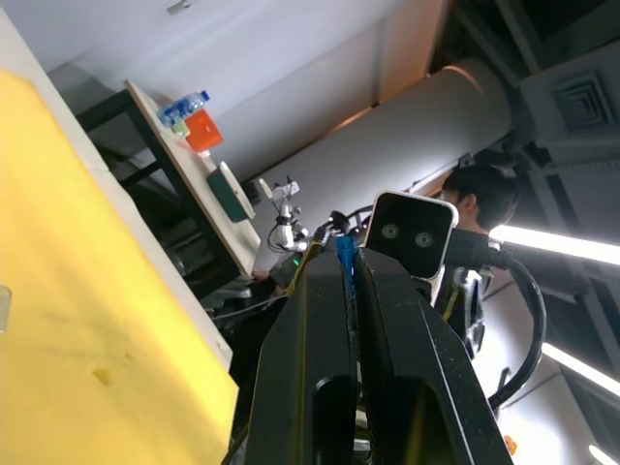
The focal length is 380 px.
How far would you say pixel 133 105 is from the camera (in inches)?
43.46

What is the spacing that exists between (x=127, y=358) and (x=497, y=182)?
988 mm

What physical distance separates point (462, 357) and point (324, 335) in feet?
0.078

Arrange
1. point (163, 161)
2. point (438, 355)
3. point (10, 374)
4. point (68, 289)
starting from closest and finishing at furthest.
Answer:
point (438, 355), point (10, 374), point (68, 289), point (163, 161)

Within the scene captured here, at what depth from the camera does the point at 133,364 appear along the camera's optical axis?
0.336 meters

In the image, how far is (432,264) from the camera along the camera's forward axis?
181mm

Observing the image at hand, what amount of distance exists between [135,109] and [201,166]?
473mm

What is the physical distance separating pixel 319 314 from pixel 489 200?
3.498 ft

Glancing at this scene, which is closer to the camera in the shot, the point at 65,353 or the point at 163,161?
the point at 65,353

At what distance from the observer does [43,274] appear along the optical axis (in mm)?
295

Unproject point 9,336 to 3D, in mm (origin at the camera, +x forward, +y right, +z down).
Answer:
(231, -186, 64)

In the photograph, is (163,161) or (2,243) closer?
(2,243)

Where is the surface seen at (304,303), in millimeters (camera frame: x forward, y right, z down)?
(71, -1, 13)

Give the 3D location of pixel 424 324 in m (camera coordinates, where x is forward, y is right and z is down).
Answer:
(0.066, 0.020, 0.016)

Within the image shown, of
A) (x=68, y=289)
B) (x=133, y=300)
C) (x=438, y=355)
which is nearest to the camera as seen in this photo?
(x=438, y=355)

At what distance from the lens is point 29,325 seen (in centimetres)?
25.2

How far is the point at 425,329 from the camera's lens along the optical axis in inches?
2.57

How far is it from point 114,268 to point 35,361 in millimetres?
188

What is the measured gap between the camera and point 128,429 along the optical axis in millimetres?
280

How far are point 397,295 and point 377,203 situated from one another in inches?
5.24

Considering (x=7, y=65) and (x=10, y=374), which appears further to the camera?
(x=7, y=65)

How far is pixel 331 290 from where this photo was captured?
0.074 meters

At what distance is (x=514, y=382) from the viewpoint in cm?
16.5
